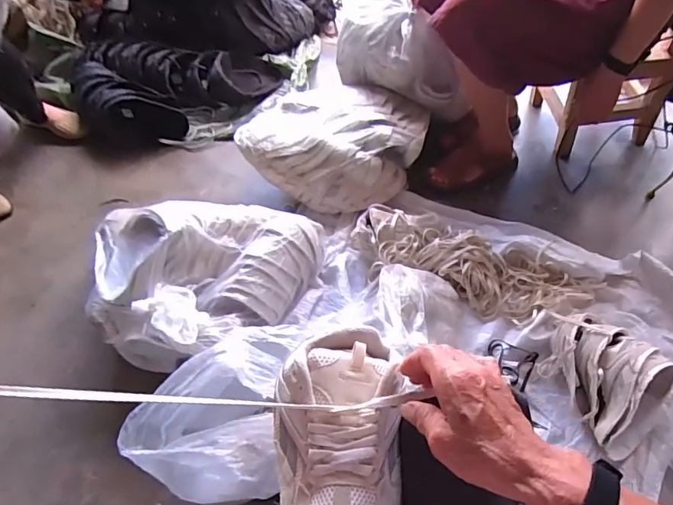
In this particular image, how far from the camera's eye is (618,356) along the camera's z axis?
0.791 m

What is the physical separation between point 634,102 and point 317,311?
1.027 meters

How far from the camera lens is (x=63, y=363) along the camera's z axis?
3.712 ft

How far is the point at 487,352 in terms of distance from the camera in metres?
0.968

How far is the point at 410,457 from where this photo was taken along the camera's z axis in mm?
403

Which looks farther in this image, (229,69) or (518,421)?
(229,69)

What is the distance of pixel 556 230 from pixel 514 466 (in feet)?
3.430

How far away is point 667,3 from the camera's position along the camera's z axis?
861 mm

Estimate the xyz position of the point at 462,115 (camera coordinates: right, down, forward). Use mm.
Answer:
(353, -368, 1311)

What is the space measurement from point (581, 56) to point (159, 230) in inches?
37.68

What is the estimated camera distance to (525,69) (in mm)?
1083

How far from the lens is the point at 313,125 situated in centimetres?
126.1

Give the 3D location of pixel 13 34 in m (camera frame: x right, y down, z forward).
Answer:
(-0.990, -0.666, 1.806)

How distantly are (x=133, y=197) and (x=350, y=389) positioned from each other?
1255 millimetres

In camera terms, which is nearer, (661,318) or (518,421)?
(518,421)

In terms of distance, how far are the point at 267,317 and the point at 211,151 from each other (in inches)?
27.63

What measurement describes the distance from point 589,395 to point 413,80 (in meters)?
0.885

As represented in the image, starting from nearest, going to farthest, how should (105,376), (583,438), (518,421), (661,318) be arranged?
(518,421)
(583,438)
(661,318)
(105,376)

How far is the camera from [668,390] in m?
0.810

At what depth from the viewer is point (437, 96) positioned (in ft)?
4.235

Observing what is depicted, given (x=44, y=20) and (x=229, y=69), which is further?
(x=44, y=20)

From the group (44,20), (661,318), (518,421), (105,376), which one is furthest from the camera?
(44,20)

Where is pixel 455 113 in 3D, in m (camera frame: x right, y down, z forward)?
(0.333, -0.372, 1.310)
